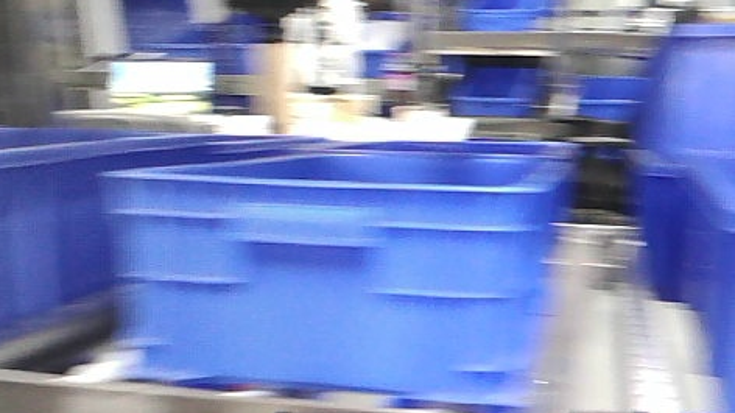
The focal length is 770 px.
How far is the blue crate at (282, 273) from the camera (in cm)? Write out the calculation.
Actual span: about 32.4 cm
Edges: (120, 273), (542, 273)
Span in pixels = 542 - 120 = 422 px
Depth = focal length * actual span / span in pixels = 770 * 32.4 / 422 = 59.1 cm
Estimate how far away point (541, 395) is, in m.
0.59
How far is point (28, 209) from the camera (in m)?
0.71
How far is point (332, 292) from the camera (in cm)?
55.9
